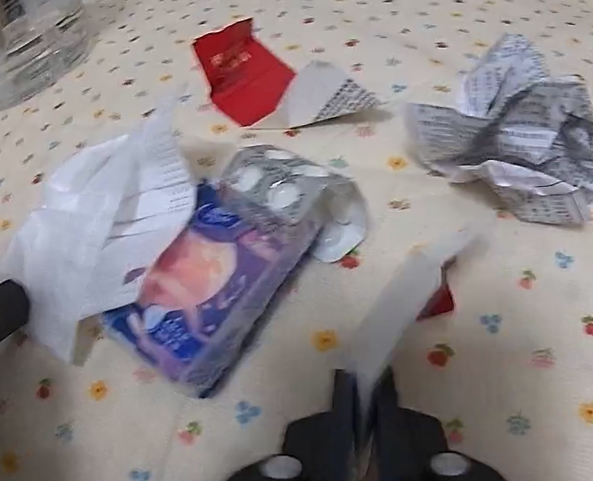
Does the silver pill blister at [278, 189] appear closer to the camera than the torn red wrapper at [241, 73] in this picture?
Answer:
Yes
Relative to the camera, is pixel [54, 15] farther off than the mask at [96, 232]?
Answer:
Yes
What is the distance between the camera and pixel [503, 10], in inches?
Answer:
About 11.1 in
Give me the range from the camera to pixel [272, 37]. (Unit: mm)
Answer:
About 273 mm
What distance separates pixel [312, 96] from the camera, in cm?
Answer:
About 19.3 cm
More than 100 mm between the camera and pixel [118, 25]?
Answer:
Yes
